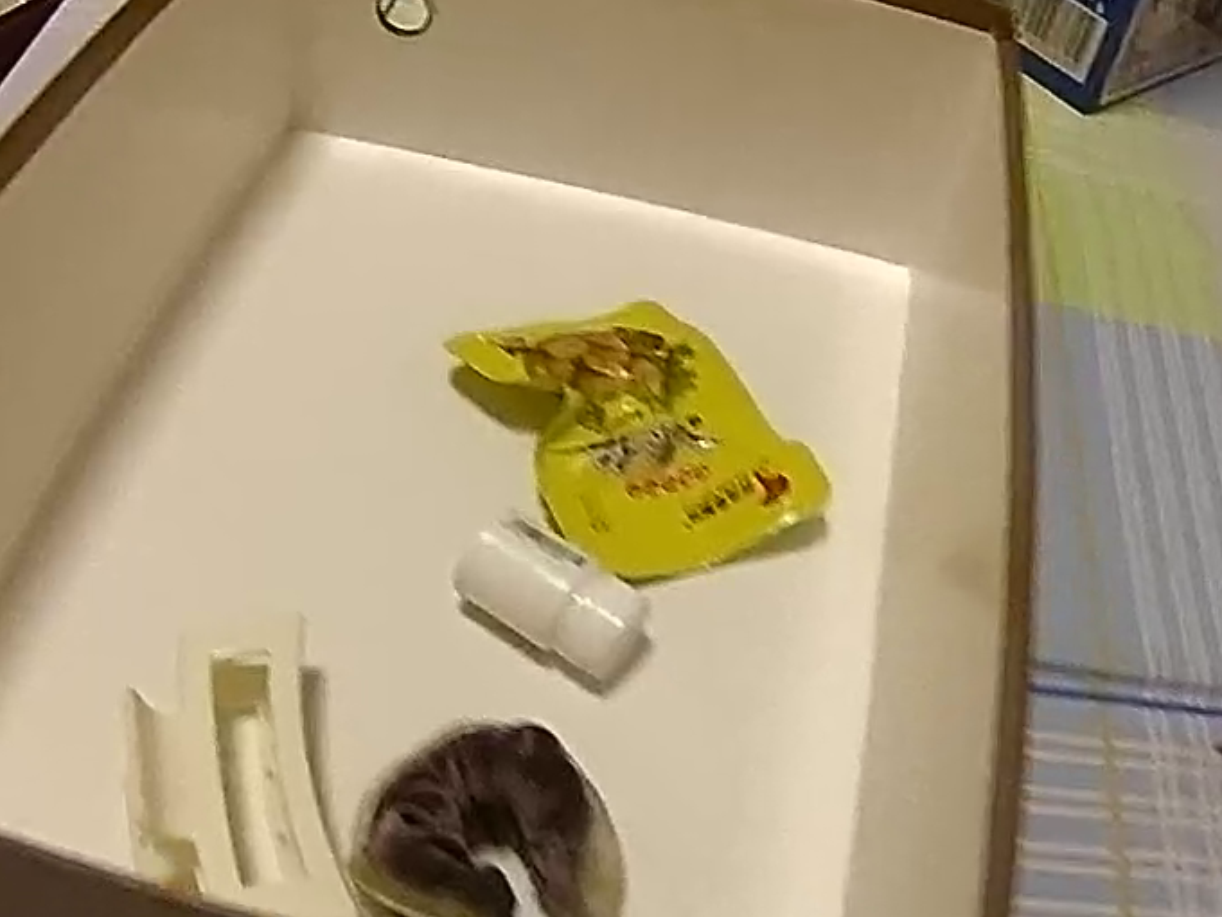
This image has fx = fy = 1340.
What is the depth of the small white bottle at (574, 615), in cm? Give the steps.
Actual size ≈ 5.2 cm
Endpoints: (467, 547), (640, 657)
Apparent size = sqrt((640 - 467)^2 + (657 - 547)^2) = 205 px
Distance from the camera = focal length * actual size / apparent size = 1340 * 5.2 / 205 = 34.0 cm
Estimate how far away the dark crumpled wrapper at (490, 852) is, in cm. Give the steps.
Actual size ≈ 6.0 cm
Endpoints: (356, 912), (605, 802)
Apparent size = sqrt((605 - 356)^2 + (912 - 802)^2) = 272 px
Distance from the camera = focal length * actual size / apparent size = 1340 * 6.0 / 272 = 29.6 cm
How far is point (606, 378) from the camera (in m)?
0.387
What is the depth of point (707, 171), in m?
0.449
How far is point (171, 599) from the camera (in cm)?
34.9
